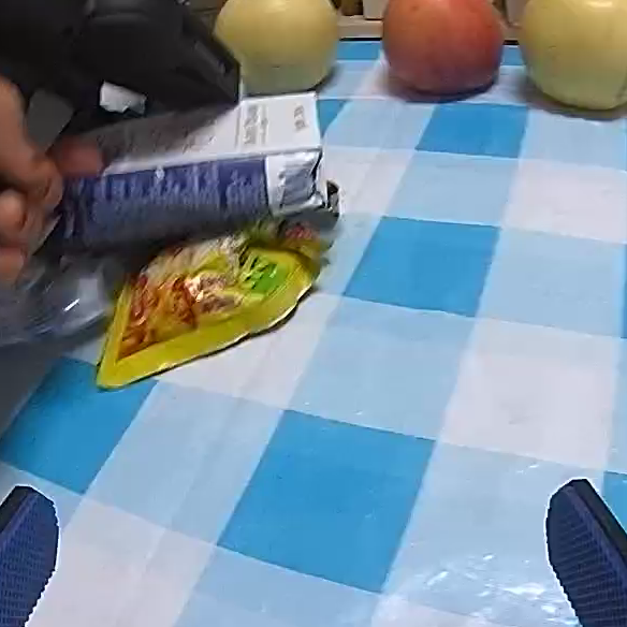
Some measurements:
Query: Suppose the image is mirrored across its horizontal midline. Is the red apple seen at (x=442, y=33) then left or right of centre?
Result: right
Query: In the picture, if the yellow snack wrapper seen at (x=206, y=291) slid a little to the right, would the sideways gap between the yellow snack wrapper seen at (x=206, y=291) and the red apple seen at (x=442, y=33) widen?
Result: no
Query: If a scanner moves across this frame left to right, which of the yellow snack wrapper seen at (x=206, y=291) or the yellow pear seen at (x=587, y=39) gets scanned earlier?
Result: the yellow snack wrapper
